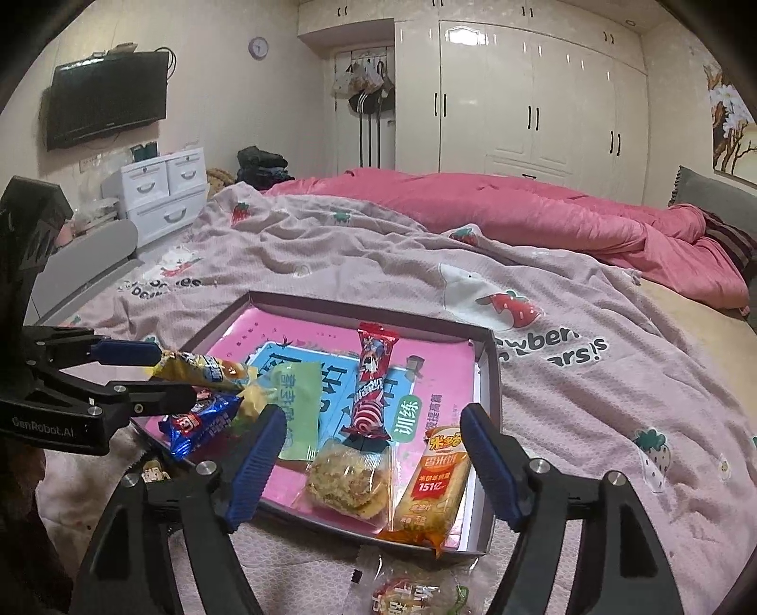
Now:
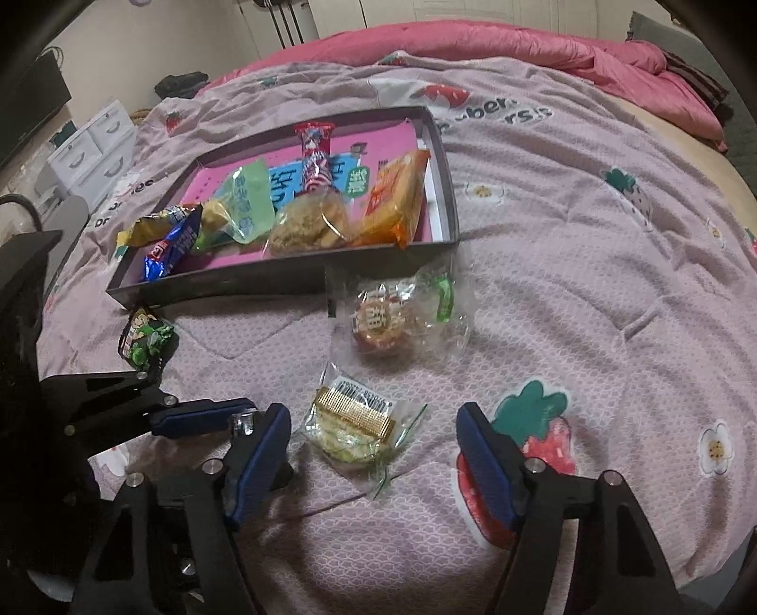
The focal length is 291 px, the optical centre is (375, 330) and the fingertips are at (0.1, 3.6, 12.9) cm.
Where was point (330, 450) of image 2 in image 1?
out of view
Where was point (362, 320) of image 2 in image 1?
[384, 606]
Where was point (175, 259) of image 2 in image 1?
[203, 441]
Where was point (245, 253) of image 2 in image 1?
[278, 467]
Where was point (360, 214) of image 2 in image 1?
[404, 481]
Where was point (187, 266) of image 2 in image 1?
[215, 449]
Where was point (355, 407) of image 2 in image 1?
out of view
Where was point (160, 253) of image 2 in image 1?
[189, 428]
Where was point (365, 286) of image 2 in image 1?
[393, 567]
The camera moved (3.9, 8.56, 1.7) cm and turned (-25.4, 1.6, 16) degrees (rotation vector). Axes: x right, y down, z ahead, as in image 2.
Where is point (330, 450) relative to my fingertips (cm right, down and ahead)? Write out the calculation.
Same point in image 1: out of view, so can't triangulate
Estimated depth ≈ 11.1 cm
Right of the camera ≈ -1.8 cm
Down from the camera ≈ 4.9 cm
From the fingertips = (right, down, depth) - fingertips = (-1.8, 4.9, 11.1) - (0.1, 3.6, 12.9) = (-1.9, 1.3, -1.8) cm
Would closing now pinch that exact spot? yes
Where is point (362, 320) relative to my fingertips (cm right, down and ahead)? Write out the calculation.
Same point in image 1: (384, 606)
Lens distortion: too large to triangulate
Estimated depth ≈ 13.6 cm
Right of the camera = (x - centre x) · depth / focal length = (362 - 375) · 13.6 / 291 = -0.6 cm
Down from the camera = (y - centre y) · depth / focal length = (320 - 330) · 13.6 / 291 = -0.5 cm
From the fingertips = (right, down, depth) - fingertips = (-0.6, -0.5, 13.6) - (0.1, 3.6, 12.9) = (-0.7, -4.1, 0.7) cm
Would closing now pinch that exact spot? no
